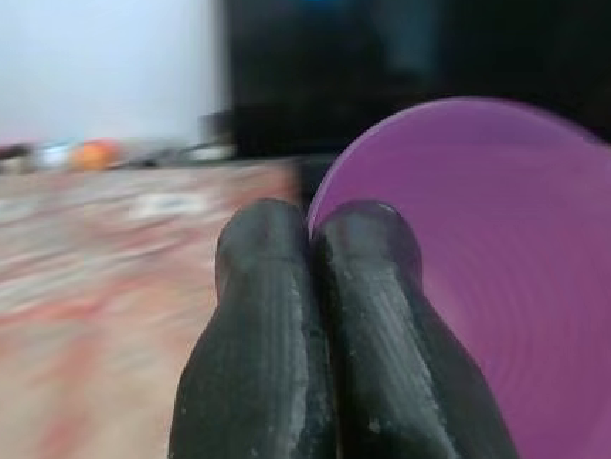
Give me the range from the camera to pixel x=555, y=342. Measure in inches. 5.2 in.
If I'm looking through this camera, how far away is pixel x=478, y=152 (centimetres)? 13.0 cm.
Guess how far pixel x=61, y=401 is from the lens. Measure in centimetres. 36.6 cm.
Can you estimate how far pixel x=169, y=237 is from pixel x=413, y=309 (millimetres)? 595 mm.
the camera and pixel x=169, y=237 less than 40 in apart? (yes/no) Yes.
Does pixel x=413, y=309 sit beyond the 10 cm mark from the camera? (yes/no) No.
